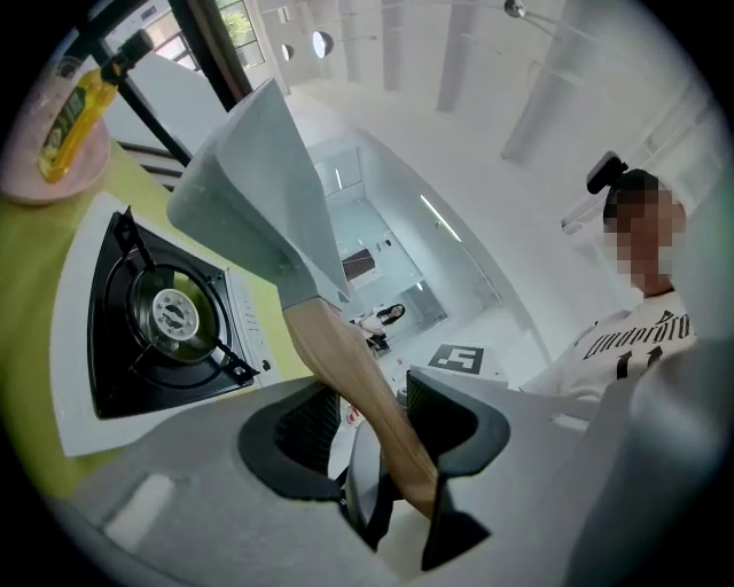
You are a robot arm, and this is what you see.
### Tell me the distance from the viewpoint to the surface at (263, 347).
0.9 feet

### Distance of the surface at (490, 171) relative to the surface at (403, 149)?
3.7 feet

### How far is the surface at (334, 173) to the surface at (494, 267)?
11.4 feet

